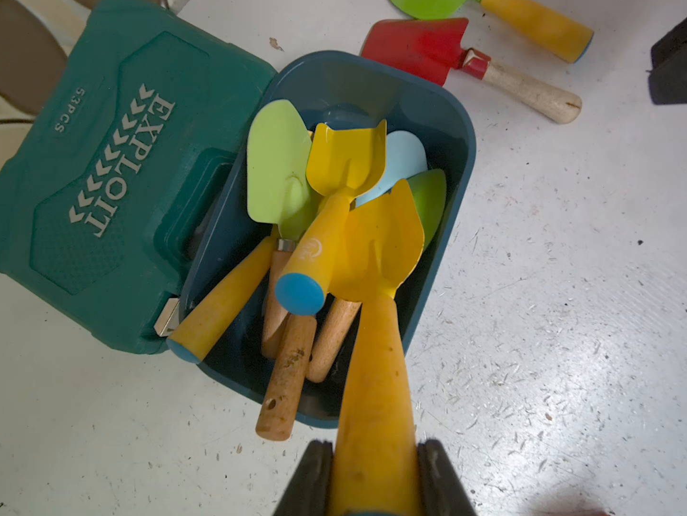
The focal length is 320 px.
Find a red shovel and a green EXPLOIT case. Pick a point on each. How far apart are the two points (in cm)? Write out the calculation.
Red shovel: at (419, 46), depth ≈ 28.9 cm
Green EXPLOIT case: at (85, 218), depth ≈ 25.3 cm
Offset across the image ≈ 31.0 cm
Depth offset = 28.9 − 25.3 = 3.6 cm
Straight-line distance = √(offset across the image² + depth offset²) = √(31.0² + 3.6²) = 31.2 cm
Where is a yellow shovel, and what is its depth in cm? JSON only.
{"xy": [345, 166], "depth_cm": 26.2}
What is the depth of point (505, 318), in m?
0.279
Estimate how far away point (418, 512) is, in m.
0.065
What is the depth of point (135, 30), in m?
0.266
